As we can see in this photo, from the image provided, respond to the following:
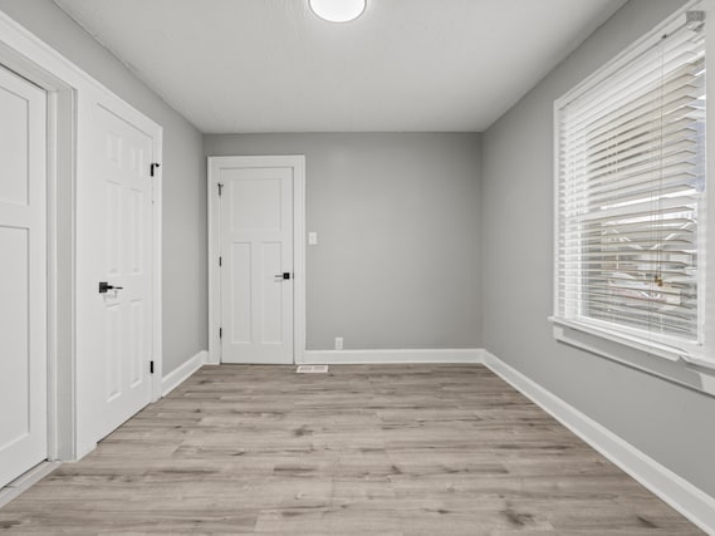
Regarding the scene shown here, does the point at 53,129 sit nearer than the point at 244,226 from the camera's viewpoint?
Yes

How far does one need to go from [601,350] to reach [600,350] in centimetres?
1

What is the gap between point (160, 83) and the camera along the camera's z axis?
9.73 feet

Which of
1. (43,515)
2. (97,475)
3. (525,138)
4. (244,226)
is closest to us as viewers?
(43,515)

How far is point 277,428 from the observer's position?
265 centimetres

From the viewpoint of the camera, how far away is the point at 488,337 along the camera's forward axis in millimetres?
4205

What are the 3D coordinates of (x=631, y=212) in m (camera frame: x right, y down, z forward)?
(1.40, -0.28, 2.16)

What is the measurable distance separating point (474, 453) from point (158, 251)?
2578 millimetres

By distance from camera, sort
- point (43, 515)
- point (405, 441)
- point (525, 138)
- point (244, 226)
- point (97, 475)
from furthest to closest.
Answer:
point (244, 226)
point (525, 138)
point (405, 441)
point (97, 475)
point (43, 515)

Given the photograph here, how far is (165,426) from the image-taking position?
266cm

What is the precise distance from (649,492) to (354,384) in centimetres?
212

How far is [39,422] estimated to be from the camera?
210 cm

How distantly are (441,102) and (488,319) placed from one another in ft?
6.95

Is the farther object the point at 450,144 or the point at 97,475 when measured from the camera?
the point at 450,144

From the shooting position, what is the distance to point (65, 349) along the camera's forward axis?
7.10 feet

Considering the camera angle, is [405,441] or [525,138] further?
[525,138]

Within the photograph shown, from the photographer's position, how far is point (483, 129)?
13.8 feet

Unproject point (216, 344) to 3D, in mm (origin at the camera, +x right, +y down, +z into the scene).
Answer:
(-1448, 788, 4217)

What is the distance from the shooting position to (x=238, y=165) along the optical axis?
13.7 feet

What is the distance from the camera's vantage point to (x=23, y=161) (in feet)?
6.47

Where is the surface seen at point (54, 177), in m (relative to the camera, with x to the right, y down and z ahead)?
(-1.60, -0.48, 2.14)

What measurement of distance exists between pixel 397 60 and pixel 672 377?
229cm

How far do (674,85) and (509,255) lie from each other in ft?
6.29
